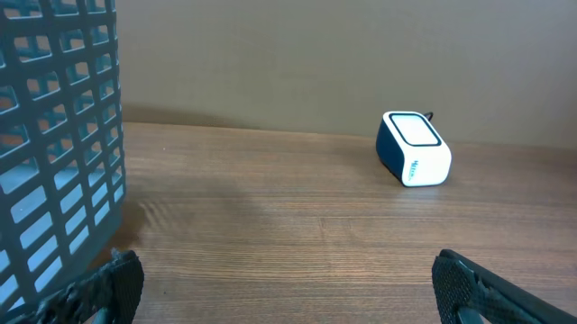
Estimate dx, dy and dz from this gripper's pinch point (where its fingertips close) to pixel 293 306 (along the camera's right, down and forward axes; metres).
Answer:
(0.005, 0.103, 0.180)

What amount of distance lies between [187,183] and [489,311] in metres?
0.41

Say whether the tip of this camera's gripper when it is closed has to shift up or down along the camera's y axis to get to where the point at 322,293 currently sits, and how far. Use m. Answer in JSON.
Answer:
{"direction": "down", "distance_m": 0.097}

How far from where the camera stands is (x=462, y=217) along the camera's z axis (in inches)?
16.58

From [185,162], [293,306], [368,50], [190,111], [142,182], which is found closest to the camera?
[293,306]

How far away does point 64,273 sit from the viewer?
243 millimetres

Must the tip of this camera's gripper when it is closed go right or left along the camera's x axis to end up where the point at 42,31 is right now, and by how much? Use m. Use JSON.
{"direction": "left", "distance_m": 0.149}

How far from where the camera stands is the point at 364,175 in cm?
50.0

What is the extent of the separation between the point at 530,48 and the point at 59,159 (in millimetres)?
768

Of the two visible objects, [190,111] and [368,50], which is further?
[190,111]

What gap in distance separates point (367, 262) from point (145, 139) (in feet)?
1.43

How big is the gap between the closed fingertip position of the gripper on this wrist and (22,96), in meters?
0.19

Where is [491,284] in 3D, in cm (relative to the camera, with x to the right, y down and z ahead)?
(4.9, 3.0, 7.0)

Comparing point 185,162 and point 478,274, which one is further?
point 185,162

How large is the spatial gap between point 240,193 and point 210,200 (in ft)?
0.14

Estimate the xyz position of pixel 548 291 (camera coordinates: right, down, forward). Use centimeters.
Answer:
(28.7, 14.2, 32.0)

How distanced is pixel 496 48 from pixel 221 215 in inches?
23.68

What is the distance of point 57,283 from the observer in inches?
9.23

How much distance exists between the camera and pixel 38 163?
0.19 meters

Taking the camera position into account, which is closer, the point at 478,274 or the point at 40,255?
the point at 478,274

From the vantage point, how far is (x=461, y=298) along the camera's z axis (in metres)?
0.08

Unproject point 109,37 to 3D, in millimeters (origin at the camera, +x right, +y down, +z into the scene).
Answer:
(-156, -109, 252)

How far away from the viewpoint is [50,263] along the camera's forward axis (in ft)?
0.72

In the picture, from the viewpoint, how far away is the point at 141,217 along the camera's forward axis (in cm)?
36.0

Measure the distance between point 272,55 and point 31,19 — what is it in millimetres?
421

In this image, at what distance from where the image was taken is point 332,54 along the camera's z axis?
558 mm

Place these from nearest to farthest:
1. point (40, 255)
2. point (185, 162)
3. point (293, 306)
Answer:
point (40, 255), point (293, 306), point (185, 162)
